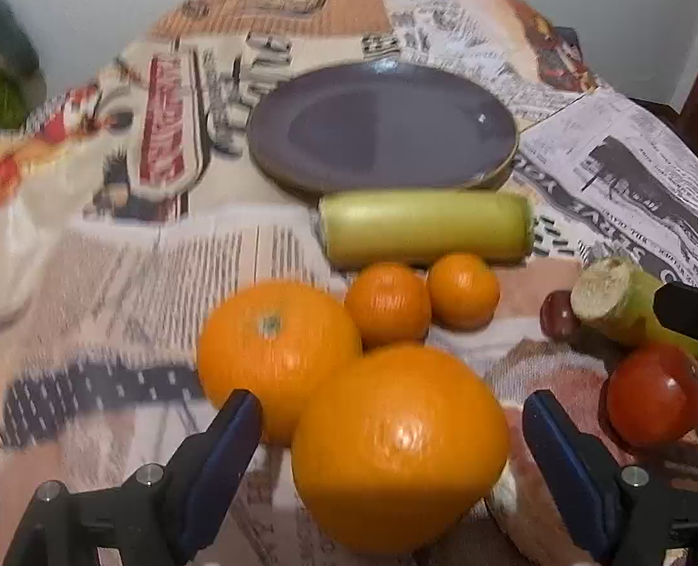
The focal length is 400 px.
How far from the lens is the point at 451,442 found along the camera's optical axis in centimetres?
8.8

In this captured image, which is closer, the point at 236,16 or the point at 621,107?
the point at 621,107

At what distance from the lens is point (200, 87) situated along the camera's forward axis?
0.352 meters

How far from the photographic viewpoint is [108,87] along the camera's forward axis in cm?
30.1

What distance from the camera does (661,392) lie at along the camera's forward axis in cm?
11.4

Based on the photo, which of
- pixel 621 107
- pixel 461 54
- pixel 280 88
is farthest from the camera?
pixel 461 54

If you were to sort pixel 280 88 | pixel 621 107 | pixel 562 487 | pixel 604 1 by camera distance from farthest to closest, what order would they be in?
pixel 604 1 → pixel 621 107 → pixel 280 88 → pixel 562 487

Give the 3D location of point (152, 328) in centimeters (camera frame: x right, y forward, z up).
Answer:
(-9.9, 17.9, -2.2)

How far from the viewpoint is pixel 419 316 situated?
0.524ft

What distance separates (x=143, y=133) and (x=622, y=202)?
15.01 inches

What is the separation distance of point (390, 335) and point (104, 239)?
188 mm

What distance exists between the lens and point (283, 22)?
430 mm

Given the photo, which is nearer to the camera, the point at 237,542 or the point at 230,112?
the point at 237,542

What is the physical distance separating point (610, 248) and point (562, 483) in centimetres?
19.3

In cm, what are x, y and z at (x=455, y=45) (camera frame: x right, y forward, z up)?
(12.2, 40.6, 29.3)

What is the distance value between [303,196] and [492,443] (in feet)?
0.594

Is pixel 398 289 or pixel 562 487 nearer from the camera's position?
pixel 562 487

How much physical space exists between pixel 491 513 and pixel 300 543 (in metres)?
0.067

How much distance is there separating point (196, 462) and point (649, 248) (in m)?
0.279

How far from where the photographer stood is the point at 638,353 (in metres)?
0.134

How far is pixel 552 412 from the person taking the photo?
89 millimetres

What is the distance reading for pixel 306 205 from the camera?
0.228m

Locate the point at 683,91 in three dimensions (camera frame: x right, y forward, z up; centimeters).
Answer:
(175.0, 134.2, 106.3)
